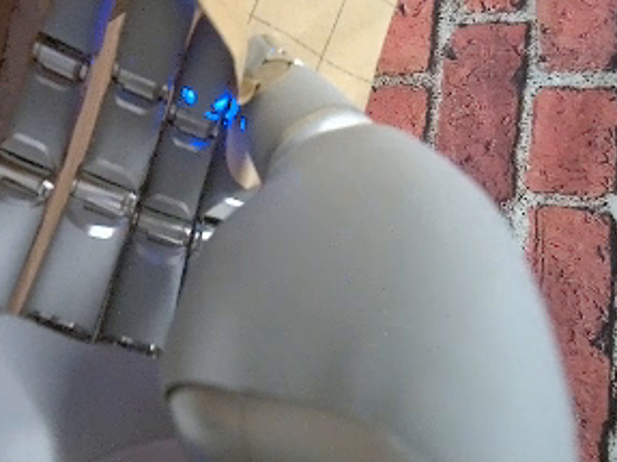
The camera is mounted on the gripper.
Distance of point column 514, row 168 from the lens?
[A] 28.7 centimeters
[B] 45.6 centimeters
B
is point column 581, row 411 more distant from the lens than point column 420, row 102
[A] Yes
[B] No
B
Say the depth of point column 467, row 155.
[A] 186.9 centimeters
[B] 92.8 centimeters
[C] 376.3 centimeters
[D] 46.1 centimeters
D
How far off is point column 437, row 82 from whoever took this picture?
[A] 33.7 centimeters
[B] 48.3 centimeters
B
